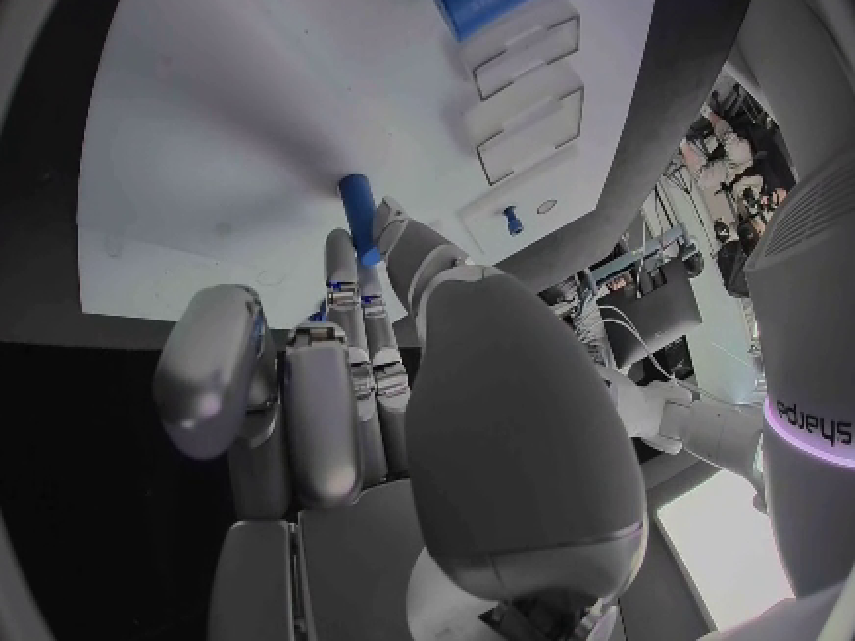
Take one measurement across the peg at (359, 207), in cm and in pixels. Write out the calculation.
Actual size ~ 4.3 cm
Opposite edges: (351, 175), (374, 264)
Apparent size = sqrt((374 - 351)**2 + (264 - 175)**2) = 92 px
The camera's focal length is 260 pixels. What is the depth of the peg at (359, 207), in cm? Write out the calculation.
Distance from the camera = focal length * actual size / apparent size = 260 * 4.3 / 92 = 12.2 cm
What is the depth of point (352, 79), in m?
0.092
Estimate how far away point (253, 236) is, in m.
0.140
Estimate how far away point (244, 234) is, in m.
0.134
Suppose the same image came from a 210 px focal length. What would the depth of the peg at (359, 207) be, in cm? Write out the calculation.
Distance from the camera = focal length * actual size / apparent size = 210 * 4.3 / 92 = 9.8 cm
